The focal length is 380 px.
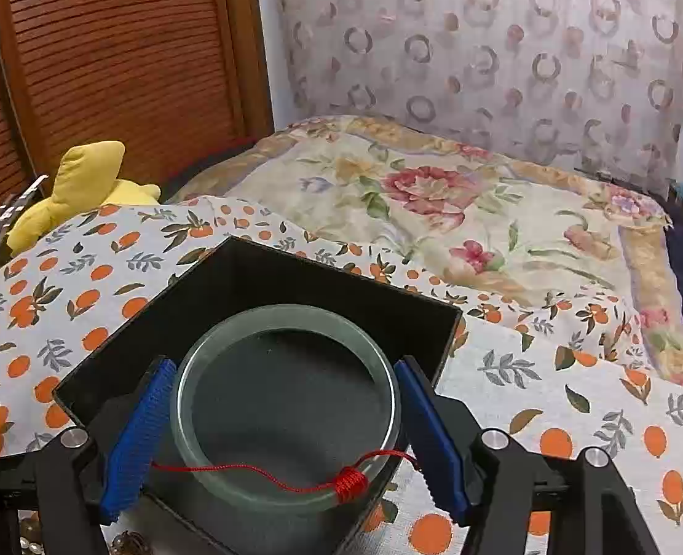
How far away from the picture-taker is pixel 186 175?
960 millimetres

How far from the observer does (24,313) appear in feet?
0.750

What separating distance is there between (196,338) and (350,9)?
200.2 cm

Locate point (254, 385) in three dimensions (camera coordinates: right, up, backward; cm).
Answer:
(-4.5, -5.8, -19.2)

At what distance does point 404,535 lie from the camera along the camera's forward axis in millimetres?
133

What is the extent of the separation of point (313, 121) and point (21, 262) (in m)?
1.131

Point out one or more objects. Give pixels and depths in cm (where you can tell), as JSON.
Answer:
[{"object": "red thread", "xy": [348, 483]}, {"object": "open black box", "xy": [416, 326], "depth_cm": 16.8}, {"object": "pale green bangle", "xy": [286, 499]}]

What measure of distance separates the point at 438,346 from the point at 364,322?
40mm

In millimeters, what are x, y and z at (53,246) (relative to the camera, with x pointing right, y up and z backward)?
(-289, 31, -303)

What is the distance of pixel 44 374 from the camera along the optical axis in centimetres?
18.6

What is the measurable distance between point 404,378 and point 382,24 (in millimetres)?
1989

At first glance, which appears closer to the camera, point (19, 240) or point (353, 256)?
point (19, 240)

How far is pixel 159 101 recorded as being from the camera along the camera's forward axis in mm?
853

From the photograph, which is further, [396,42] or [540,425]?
[396,42]

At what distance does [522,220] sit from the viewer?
85.3cm

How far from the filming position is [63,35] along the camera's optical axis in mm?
525

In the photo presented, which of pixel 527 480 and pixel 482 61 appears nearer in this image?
pixel 527 480

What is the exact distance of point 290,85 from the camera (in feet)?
6.638
